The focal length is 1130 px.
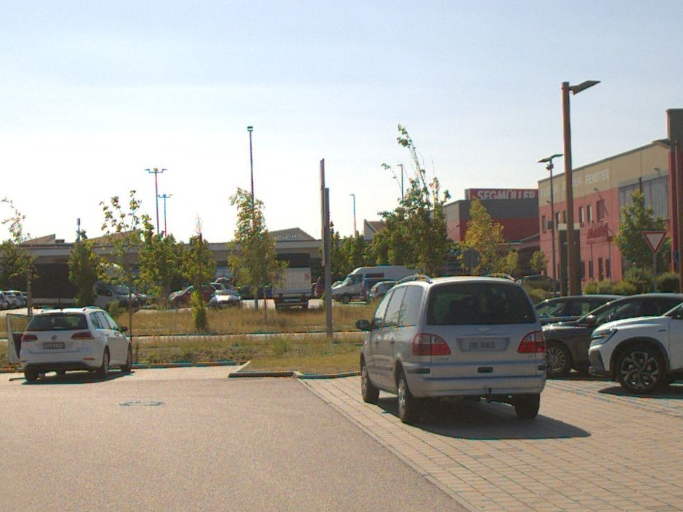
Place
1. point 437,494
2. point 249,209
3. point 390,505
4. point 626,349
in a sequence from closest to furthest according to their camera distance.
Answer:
point 390,505 < point 437,494 < point 626,349 < point 249,209

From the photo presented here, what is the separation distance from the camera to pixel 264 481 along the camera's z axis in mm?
9443

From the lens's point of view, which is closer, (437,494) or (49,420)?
(437,494)

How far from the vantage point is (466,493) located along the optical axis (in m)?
9.04

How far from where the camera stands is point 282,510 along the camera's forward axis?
8108mm

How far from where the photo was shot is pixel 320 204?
129ft

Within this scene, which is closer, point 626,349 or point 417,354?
point 417,354

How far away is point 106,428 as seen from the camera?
1328cm

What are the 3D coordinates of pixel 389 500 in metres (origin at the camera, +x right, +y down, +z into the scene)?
(0.37, 1.78, 8.62)

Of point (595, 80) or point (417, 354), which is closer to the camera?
point (417, 354)

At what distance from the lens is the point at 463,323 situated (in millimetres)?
13604

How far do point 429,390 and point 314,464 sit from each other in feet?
10.9

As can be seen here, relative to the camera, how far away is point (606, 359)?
1749cm

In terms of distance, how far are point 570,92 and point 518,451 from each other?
16.6m

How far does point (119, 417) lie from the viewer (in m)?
14.7

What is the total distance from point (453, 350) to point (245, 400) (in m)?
4.81

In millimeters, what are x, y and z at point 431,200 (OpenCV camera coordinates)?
(2627, -1539, 33360)

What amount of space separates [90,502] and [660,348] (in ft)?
37.5

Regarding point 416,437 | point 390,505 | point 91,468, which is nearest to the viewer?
point 390,505

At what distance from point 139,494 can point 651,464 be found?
465 cm

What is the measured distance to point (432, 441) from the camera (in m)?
12.1

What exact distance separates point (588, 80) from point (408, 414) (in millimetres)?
14593

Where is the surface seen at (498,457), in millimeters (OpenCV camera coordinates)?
(1509, 1850, 10883)
